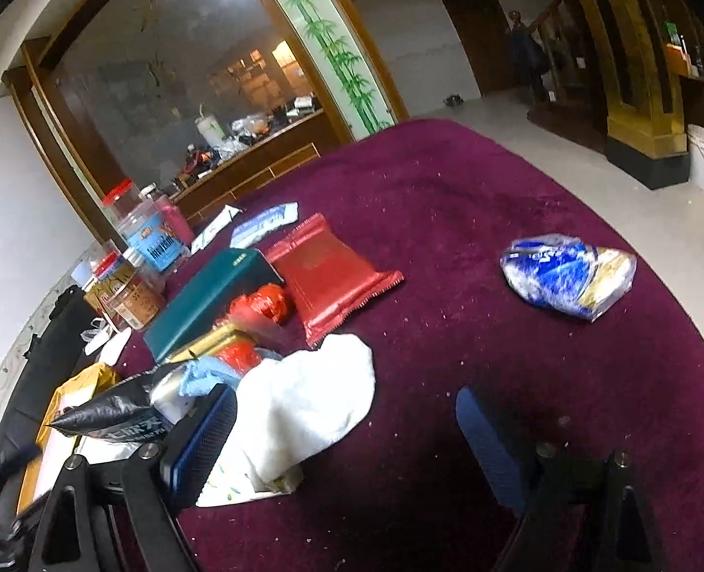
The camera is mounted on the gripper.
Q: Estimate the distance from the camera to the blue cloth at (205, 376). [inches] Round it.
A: 6
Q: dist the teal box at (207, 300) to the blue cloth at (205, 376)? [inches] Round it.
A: 4
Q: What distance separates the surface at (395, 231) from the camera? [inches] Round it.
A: 12
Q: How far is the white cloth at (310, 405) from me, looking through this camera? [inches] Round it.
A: 6
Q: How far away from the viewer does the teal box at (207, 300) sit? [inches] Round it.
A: 10
